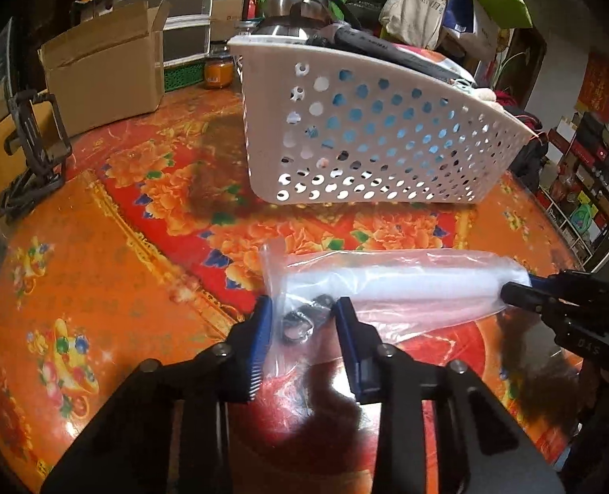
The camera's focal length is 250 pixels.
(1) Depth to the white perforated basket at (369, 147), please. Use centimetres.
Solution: Seen from the camera, the white perforated basket at (369, 147) lies at a depth of 14.7 cm.
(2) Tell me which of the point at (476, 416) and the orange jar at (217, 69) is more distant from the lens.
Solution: Between the orange jar at (217, 69) and the point at (476, 416), the one that lies farther from the camera is the orange jar at (217, 69).
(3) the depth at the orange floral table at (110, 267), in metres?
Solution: In this image, the depth of the orange floral table at (110, 267) is roughly 0.136 m.
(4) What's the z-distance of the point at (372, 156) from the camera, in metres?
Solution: Looking through the camera, the point at (372, 156) is about 0.154 m away.
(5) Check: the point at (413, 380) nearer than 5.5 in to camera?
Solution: yes
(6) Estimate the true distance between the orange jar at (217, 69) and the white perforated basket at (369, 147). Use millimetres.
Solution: The orange jar at (217, 69) and the white perforated basket at (369, 147) are 408 mm apart.
